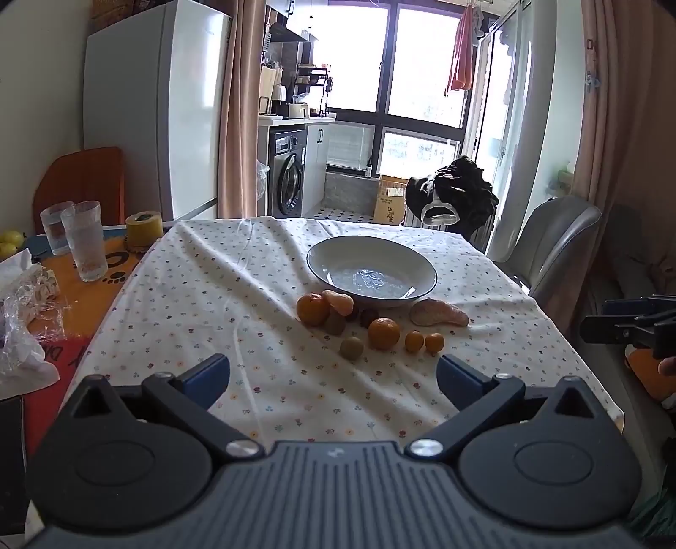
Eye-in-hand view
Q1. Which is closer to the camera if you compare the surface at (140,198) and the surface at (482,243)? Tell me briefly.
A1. The surface at (140,198) is the nearer one.

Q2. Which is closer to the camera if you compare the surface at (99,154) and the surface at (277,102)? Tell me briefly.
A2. The surface at (99,154) is the nearer one.

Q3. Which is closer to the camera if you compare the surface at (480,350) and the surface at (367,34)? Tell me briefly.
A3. The surface at (480,350) is the nearer one.

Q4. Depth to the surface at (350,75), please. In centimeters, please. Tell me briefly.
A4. It's roughly 258cm from the lens.

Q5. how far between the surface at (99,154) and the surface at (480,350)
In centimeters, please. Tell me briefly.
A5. ~136cm

